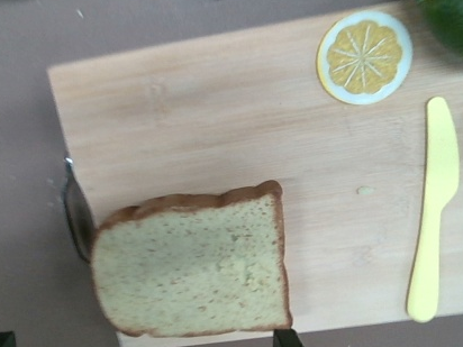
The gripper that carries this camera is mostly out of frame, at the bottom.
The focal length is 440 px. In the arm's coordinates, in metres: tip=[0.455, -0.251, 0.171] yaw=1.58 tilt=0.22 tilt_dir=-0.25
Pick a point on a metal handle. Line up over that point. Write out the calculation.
Metal handle: at (73, 216)
Where the gripper would land: (169, 187)
Gap right in the picture: about -0.074 m
Gap up in the picture: about -0.027 m
Picture right, in the arm's axes = (cos(yaw), sin(yaw)) = (cos(1.58), sin(1.58)) = (-0.009, 1.000)
Picture up, in the arm's axes = (-sin(yaw), cos(yaw)) = (-1.000, -0.009)
Move = gap right * picture right + gap up * picture up = -0.074 * (-0.009, 1.000) + (-0.027) * (-1.000, -0.009) = (0.028, -0.074) m
New position = tip + move = (0.455, -0.251) + (0.028, -0.074) = (0.483, -0.325) m
Distance to move = sqrt(0.028^2 + (-0.074)^2) = 0.079 m
Lined up already (within 0.02 m)? 0.079 >= 0.02, so no
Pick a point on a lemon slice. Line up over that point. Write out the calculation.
Lemon slice: at (363, 56)
Where the gripper would land: (169, 187)
Gap right in the picture: about 0.126 m
Gap up in the picture: about 0.091 m
Picture right, in the arm's axes = (cos(yaw), sin(yaw)) = (cos(1.58), sin(1.58)) = (-0.009, 1.000)
Picture up, in the arm's axes = (-sin(yaw), cos(yaw)) = (-1.000, -0.009)
Move = gap right * picture right + gap up * picture up = 0.126 * (-0.009, 1.000) + 0.091 * (-1.000, -0.009) = (-0.092, 0.125) m
New position = tip + move = (0.455, -0.251) + (-0.092, 0.125) = (0.363, -0.126) m
Distance to move = sqrt((-0.092)^2 + 0.125^2) = 0.155 m
Lined up already (within 0.02 m)? 0.155 >= 0.02, so no
